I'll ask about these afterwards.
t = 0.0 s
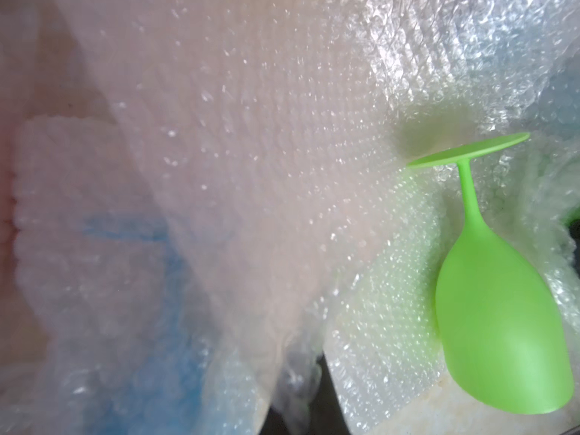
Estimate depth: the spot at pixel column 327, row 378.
7.4 cm
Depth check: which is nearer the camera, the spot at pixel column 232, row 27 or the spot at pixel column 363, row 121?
the spot at pixel column 232, row 27
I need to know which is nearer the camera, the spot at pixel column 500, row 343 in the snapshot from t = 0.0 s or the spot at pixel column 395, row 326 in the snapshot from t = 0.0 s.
the spot at pixel column 500, row 343 in the snapshot from t = 0.0 s
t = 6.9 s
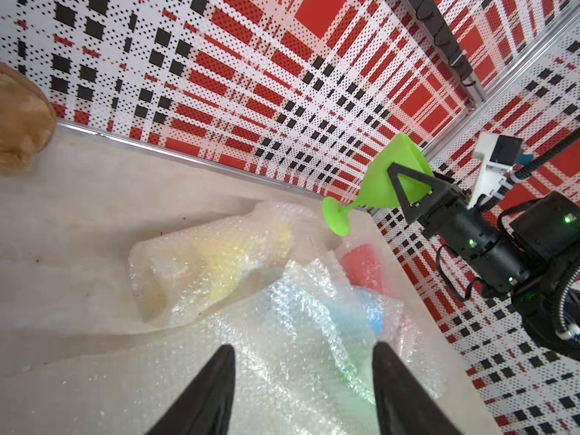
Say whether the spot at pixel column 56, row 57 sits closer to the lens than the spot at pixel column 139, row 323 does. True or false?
false
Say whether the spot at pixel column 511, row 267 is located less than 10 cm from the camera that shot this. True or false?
false
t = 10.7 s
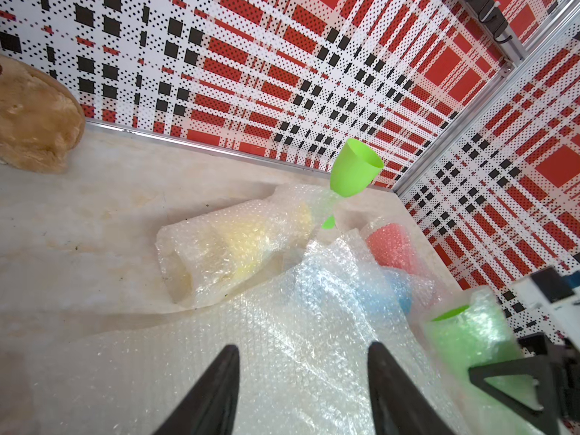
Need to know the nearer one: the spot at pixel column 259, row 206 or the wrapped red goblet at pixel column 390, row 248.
the spot at pixel column 259, row 206
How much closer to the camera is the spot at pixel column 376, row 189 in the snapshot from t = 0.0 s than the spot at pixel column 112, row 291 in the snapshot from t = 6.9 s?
14.0 cm
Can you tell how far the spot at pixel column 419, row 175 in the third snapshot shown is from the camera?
84.2 cm
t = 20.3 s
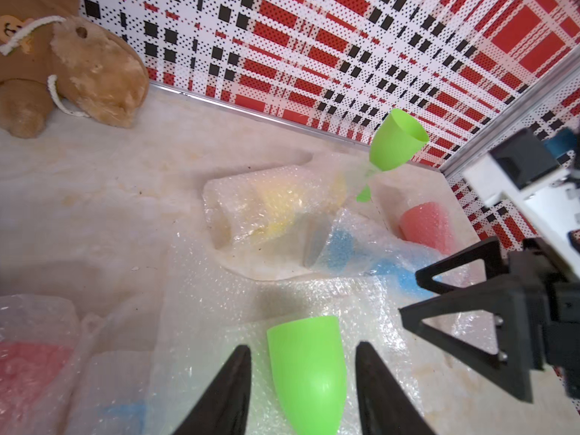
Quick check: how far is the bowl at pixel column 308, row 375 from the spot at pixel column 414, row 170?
64.6 cm
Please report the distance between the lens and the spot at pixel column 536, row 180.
14.3 cm
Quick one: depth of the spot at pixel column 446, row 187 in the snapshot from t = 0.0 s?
18.3 cm
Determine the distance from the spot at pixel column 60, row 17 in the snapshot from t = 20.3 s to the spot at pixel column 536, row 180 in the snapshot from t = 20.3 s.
49.7 cm
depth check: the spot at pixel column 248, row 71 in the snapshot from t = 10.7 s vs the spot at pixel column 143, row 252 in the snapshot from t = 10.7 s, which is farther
the spot at pixel column 248, row 71 in the snapshot from t = 10.7 s
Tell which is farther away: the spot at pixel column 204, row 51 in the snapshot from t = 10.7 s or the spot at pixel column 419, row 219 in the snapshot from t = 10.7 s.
the spot at pixel column 419, row 219 in the snapshot from t = 10.7 s
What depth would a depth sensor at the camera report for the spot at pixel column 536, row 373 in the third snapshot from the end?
56.5 cm
